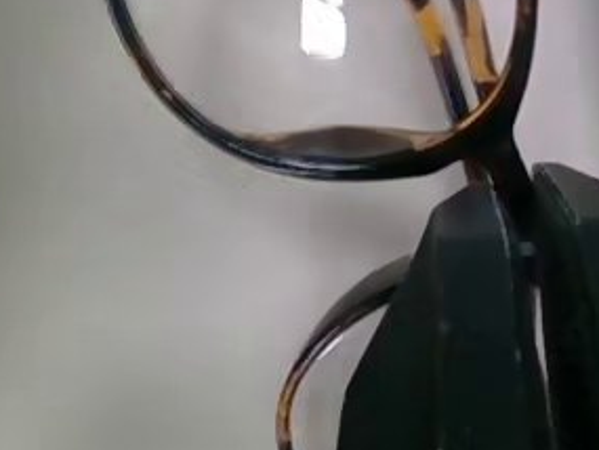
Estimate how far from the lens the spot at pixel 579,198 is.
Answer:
Maybe 8.1 centimeters.
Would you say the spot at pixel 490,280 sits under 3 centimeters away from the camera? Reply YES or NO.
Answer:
NO
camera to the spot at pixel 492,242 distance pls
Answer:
Its depth is about 7.5 centimeters.
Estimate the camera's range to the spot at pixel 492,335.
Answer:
Roughly 6.5 centimeters from the viewpoint.
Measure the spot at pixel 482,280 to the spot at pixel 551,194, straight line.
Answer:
About 1.9 centimeters apart.
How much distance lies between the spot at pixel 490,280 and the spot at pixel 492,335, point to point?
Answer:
About 0.7 centimeters apart.
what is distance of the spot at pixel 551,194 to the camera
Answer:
8.4 centimeters, roughly.
